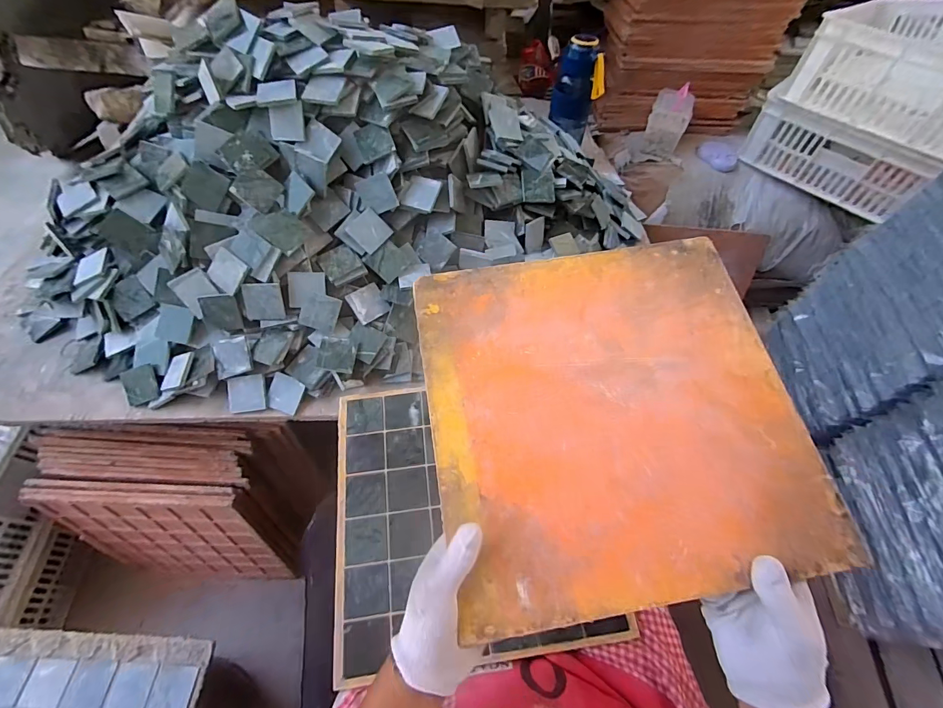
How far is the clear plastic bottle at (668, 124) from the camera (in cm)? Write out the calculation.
Edges: (687, 82), (657, 155)
Physical size ≈ 19.2 cm
Size in pixels = √((687 − 657)² + (155 − 82)²) = 79 px
Focal length ≈ 400 px
Distance = focal length × physical size / size in pixels = 400 × 19.2 / 79 = 97.2 cm
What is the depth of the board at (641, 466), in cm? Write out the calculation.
Edges: (459, 641), (868, 557)
Physical size ≈ 38.1 cm
Size in pixels = √((868 − 459)² + (641 − 557)²) = 418 px
Distance = focal length × physical size / size in pixels = 400 × 38.1 / 418 = 36.5 cm
